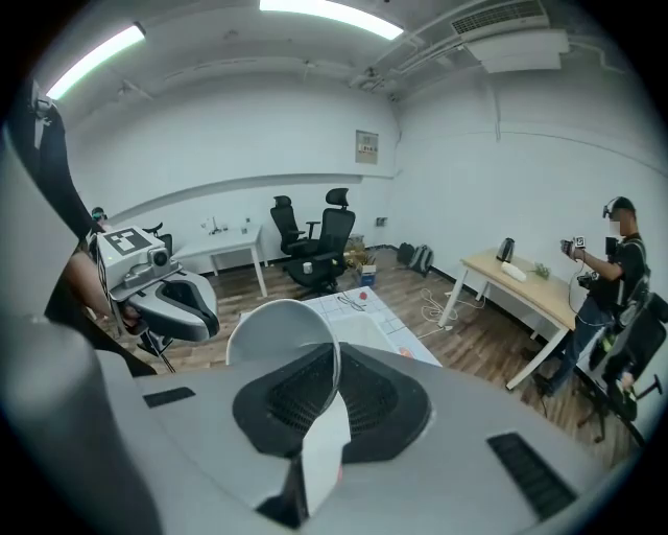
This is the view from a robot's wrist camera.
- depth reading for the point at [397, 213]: 2.92 meters
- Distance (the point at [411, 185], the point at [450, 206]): 0.84 meters
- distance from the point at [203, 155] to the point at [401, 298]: 3.35 meters
